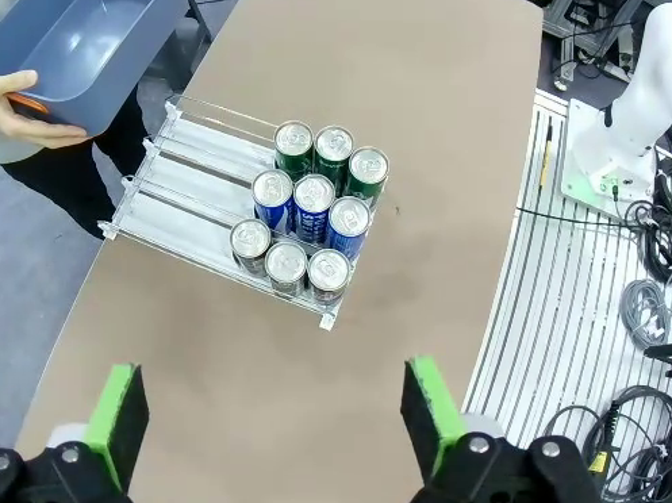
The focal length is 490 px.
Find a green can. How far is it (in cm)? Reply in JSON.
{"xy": [292, 139], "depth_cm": 62.4}
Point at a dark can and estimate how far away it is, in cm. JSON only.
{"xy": [314, 191], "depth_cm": 59.6}
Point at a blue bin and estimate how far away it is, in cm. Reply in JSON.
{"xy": [93, 19], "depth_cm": 64.5}
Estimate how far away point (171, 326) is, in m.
0.691
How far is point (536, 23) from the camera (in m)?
0.858
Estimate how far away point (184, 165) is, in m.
0.773
